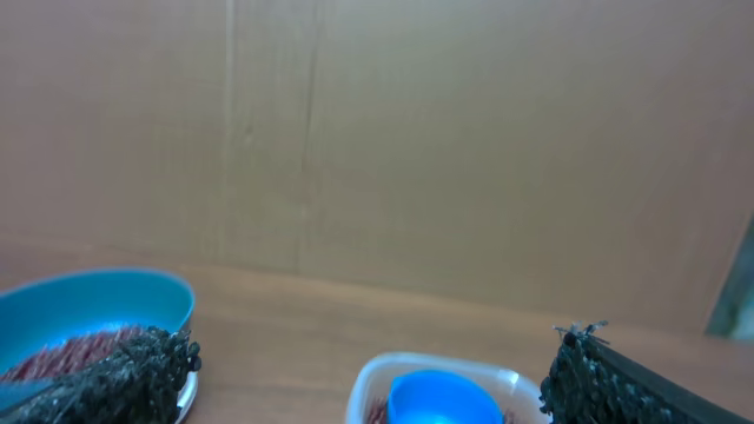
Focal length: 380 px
Depth estimate for the small blue scoop at pixel (x=432, y=398), please. In inches, please. Reply in plain English.
Answer: From the lens, the small blue scoop at pixel (x=432, y=398) is about 13.0 inches away.
Depth estimate for the blue bowl at pixel (x=77, y=304), please. In inches, please. Reply in plain English.
Answer: From the lens, the blue bowl at pixel (x=77, y=304) is about 14.6 inches away.
In which lateral direction, left or right, does the blue bowl at pixel (x=77, y=304) sit relative to the gripper? Reply in plain English.
Answer: From the hand's current position, the blue bowl at pixel (x=77, y=304) is to the left.
In which direction and by how much should the end effector translate sideways to align with the small blue scoop at pixel (x=432, y=398)? In inches, please. Reply in plain English.
Answer: The side-to-side move that centers the gripper on the small blue scoop at pixel (x=432, y=398) is 2.0 inches right.
